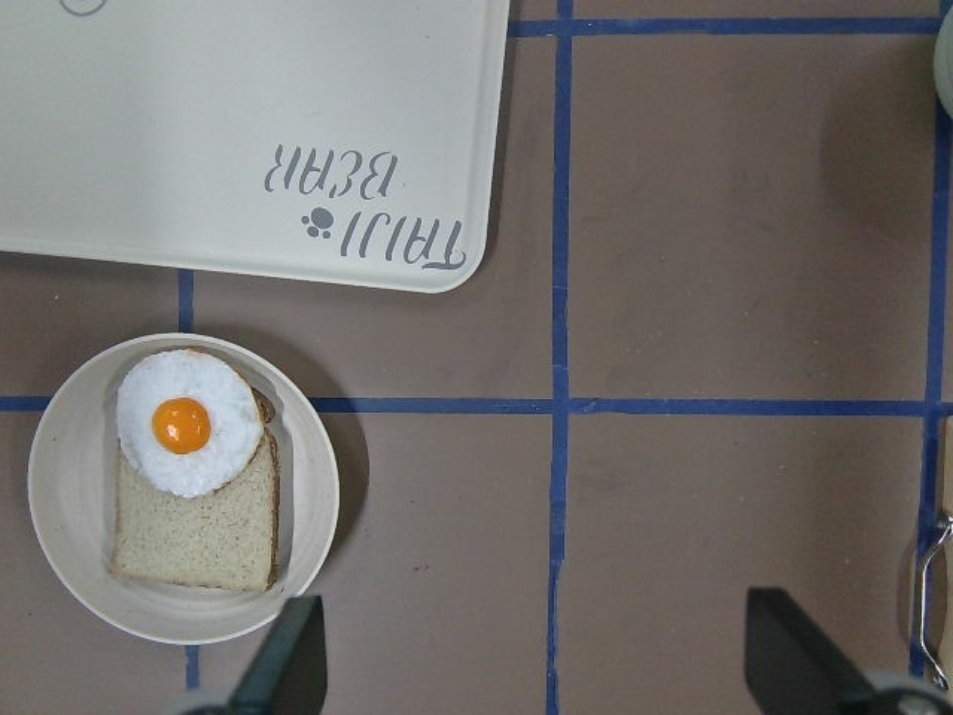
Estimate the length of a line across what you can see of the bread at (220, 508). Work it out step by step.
Real span ≈ 10.5 cm
Opposite edges: (116, 504), (277, 511)
Span in the image = √((277 - 116)² + (511 - 504)²) = 161 px
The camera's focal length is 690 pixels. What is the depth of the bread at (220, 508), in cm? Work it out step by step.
Depth = focal length · real span / span in the image = 690 · 10.5 / 161 = 45.0 cm
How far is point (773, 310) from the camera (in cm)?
43.9
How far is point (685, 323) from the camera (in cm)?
44.2
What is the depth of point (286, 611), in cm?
13.6
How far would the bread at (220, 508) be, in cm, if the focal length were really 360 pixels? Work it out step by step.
Depth = focal length · real span / span in the image = 360 · 10.5 / 161 = 23.5 cm
